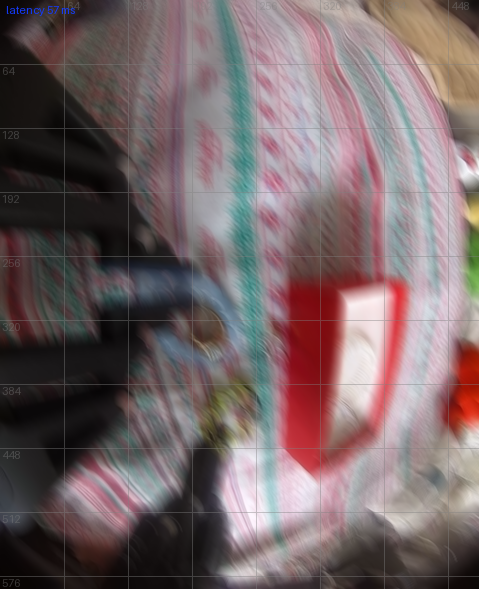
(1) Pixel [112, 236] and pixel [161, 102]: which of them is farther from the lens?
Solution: pixel [161, 102]
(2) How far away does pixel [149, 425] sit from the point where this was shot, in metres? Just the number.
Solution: 0.135
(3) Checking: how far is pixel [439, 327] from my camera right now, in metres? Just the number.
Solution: 0.287
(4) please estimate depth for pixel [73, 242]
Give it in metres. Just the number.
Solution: 0.097
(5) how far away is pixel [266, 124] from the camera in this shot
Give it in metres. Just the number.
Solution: 0.132
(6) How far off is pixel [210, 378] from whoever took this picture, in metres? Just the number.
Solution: 0.156
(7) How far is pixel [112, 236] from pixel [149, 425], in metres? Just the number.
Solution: 0.143
